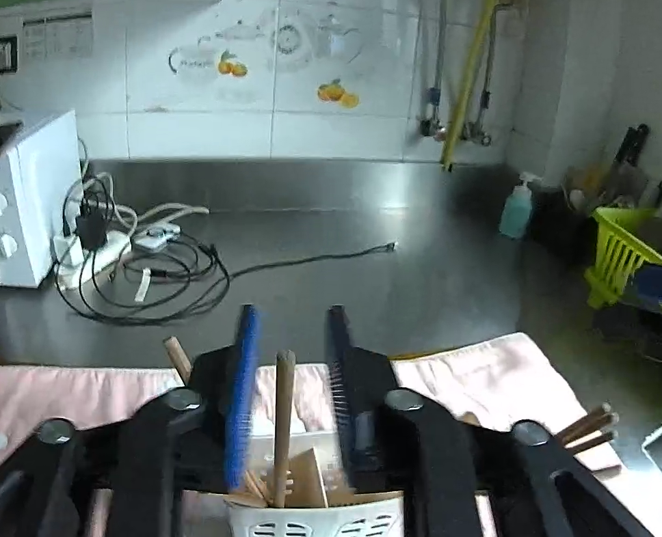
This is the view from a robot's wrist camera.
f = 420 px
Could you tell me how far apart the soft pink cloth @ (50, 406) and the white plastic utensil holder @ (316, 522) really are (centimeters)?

Approximately 35.1 cm.

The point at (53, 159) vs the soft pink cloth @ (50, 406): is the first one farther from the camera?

Yes.

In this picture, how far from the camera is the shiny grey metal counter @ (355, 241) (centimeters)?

Approximately 88.6 cm.

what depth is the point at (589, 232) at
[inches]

Approximately 33.0 in.

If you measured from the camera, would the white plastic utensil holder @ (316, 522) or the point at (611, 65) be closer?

The white plastic utensil holder @ (316, 522).

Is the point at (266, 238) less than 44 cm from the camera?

No.

